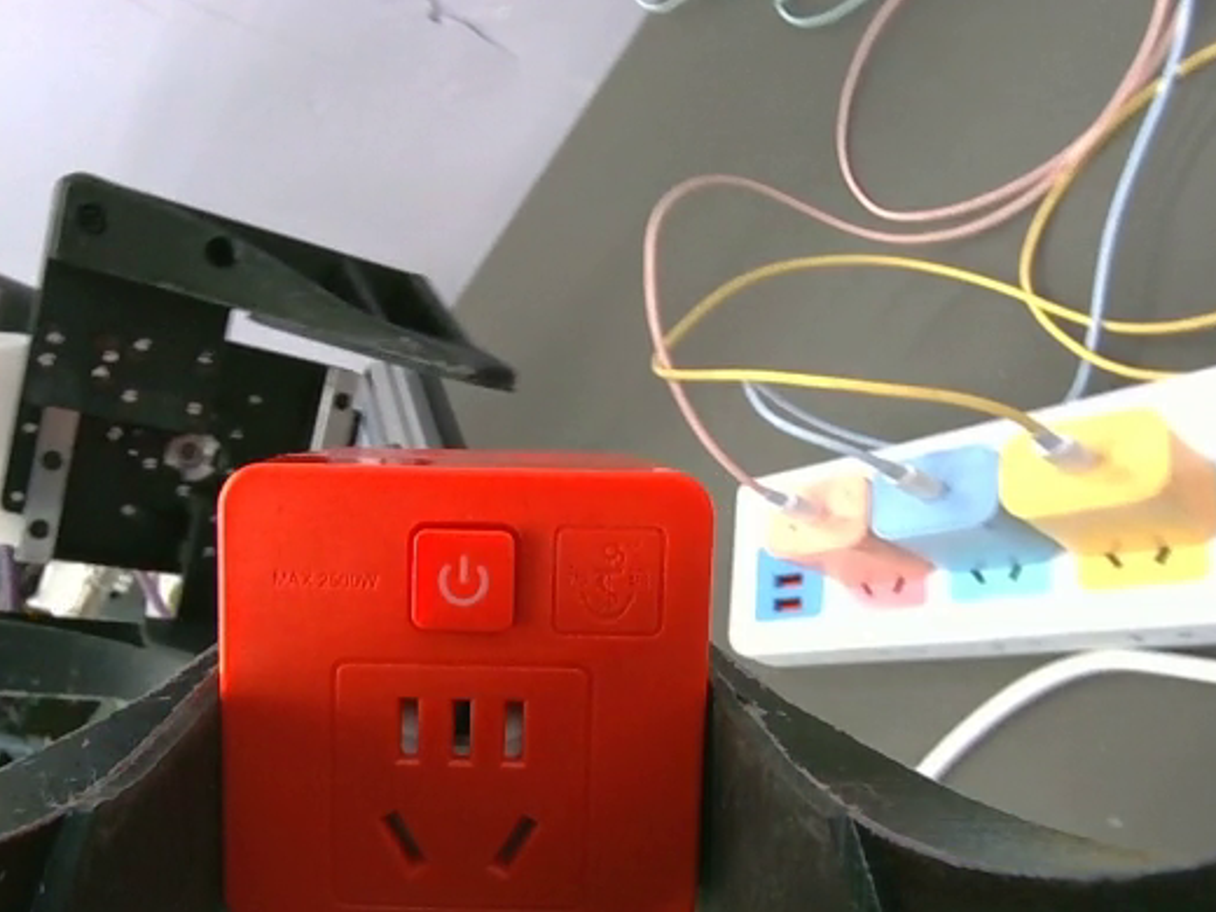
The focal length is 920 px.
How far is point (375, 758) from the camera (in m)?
0.11
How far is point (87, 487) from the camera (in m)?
0.26
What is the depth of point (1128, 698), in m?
0.29
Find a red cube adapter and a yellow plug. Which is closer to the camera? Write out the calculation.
Red cube adapter: pixel (464, 639), depth ≈ 11.0 cm
Yellow plug: pixel (1144, 492), depth ≈ 23.7 cm
Depths: 11.0 < 23.7
Closer to the camera: red cube adapter
